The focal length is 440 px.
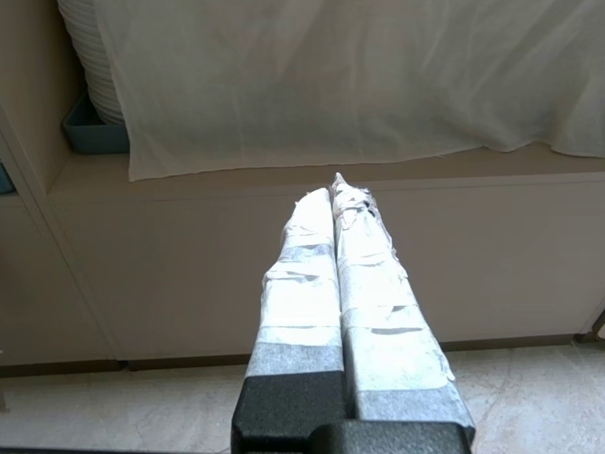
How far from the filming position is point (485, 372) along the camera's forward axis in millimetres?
762

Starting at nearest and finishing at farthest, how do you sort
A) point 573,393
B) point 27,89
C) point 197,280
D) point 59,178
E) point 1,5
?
1. point 1,5
2. point 27,89
3. point 59,178
4. point 197,280
5. point 573,393

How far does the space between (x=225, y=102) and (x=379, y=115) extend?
0.633 feet

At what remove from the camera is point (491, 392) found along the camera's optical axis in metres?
0.739

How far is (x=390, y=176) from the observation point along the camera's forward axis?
541mm

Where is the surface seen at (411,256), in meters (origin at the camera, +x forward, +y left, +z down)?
(0.619, -0.152, 0.043)

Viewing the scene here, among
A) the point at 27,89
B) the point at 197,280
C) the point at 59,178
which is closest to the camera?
the point at 27,89

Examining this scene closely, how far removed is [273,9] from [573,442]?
0.769 meters

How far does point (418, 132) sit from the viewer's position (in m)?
0.562

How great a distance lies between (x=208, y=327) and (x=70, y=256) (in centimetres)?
23.2

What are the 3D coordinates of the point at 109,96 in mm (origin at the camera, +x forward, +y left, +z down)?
(543, 245, -164)

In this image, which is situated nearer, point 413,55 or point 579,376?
point 413,55

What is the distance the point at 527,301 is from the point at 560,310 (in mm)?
74

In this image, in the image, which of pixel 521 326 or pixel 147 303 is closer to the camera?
pixel 147 303

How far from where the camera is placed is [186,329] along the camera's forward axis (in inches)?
27.32

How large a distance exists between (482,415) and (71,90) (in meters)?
0.795

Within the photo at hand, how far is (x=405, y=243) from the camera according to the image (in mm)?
602

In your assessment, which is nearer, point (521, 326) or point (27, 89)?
point (27, 89)

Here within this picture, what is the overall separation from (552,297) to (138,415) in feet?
2.314

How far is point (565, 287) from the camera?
68.7 centimetres

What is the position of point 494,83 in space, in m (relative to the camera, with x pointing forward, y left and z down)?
(0.548, -0.240, -0.179)

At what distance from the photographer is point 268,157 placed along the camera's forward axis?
55.8 centimetres

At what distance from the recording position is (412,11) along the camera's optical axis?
49.3cm
